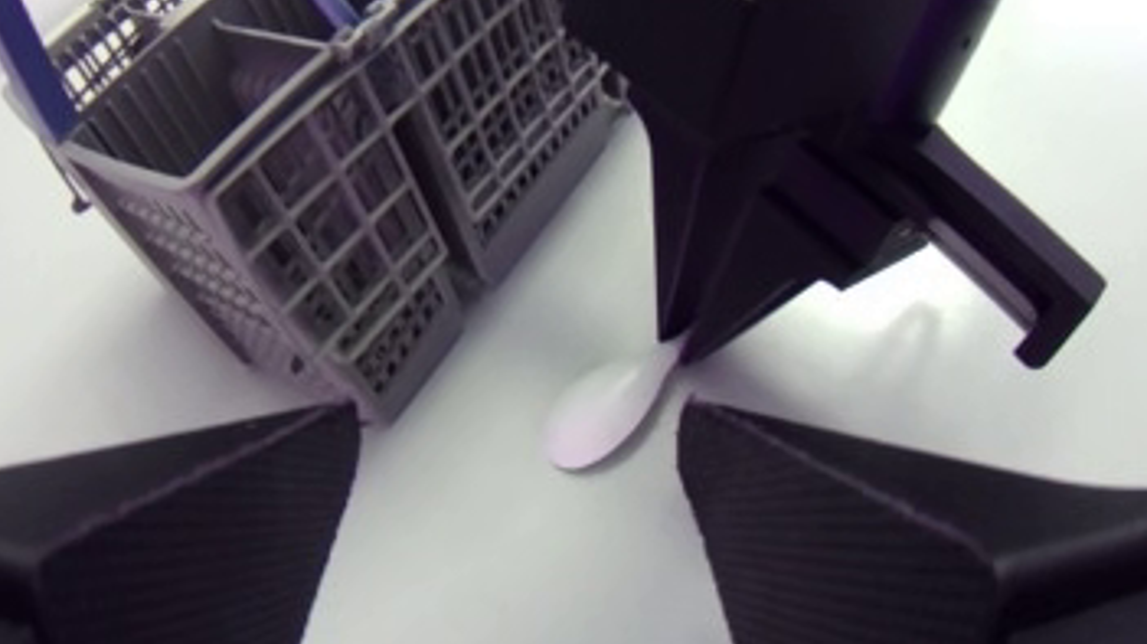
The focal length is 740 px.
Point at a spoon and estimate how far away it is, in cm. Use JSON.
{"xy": [612, 403], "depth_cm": 22.1}
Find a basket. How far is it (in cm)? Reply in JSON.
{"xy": [338, 96], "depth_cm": 16.9}
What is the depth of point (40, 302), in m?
0.32
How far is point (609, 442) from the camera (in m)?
0.21
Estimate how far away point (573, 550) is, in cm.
19.4
